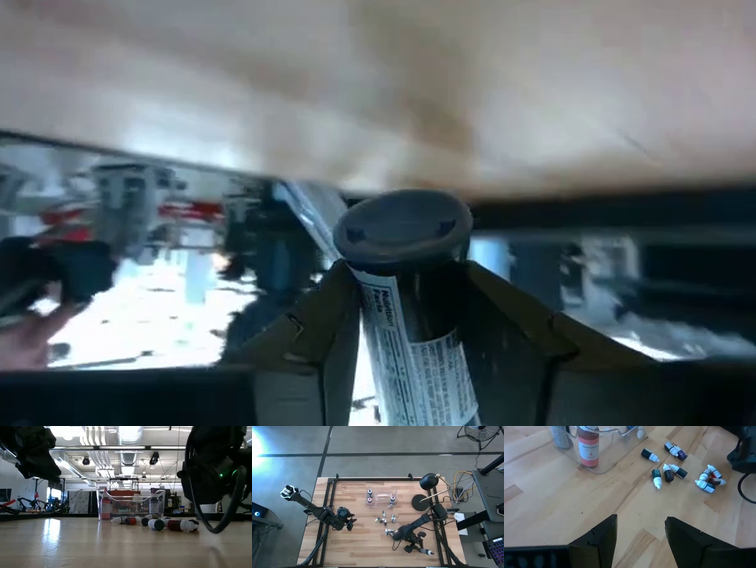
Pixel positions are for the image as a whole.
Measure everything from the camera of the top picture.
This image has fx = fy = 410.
What's the distance to the dark bottle at (410, 317) from the camera position? Answer in cm. Round it. Don't use digits.
=> Nine centimetres
How far is the spot at pixel (414, 382) from the dark bottle at (410, 317)? Answer in cm. Round it. Don't use digits.
=> Two centimetres
distance the spot at pixel (454, 365) and the spot at pixel (35, 199)
Answer in cm. Round it. Don't use digits.
=> Three hundred seventy-nine centimetres
How far into the scene is the spot at pixel (414, 382), counting from the camera? Answer in cm. Round it. Don't use digits.
=> Ten centimetres
Tell me how far into the scene the spot at pixel (231, 13) sits, measured from the camera. Answer in cm. Round it. Don't use digits.
=> Seven centimetres
Tell me how far into the scene the spot at pixel (35, 199) sits, measured from the camera. Answer in cm. Round it. Don't use digits.
=> Two hundred ninety-five centimetres
Which is closer: the spot at pixel (155, 280), the spot at pixel (454, 365)?
=> The spot at pixel (454, 365)
How far into the scene is the spot at pixel (447, 263), counting from the camera? Answer in cm. Round it. Don't use digits.
=> Nine centimetres
